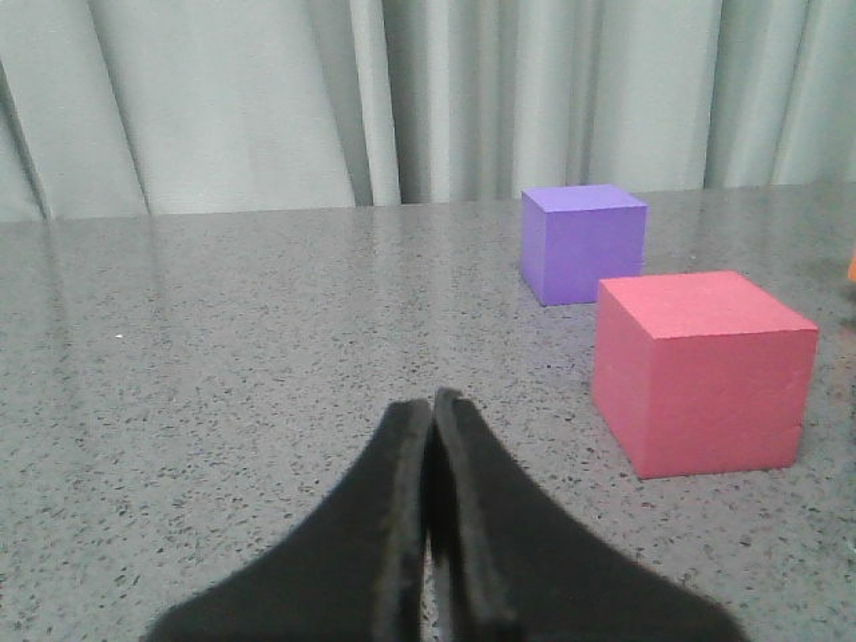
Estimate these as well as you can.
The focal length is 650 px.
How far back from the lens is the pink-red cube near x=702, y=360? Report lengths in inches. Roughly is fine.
9 inches
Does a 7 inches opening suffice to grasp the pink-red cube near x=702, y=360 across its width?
yes
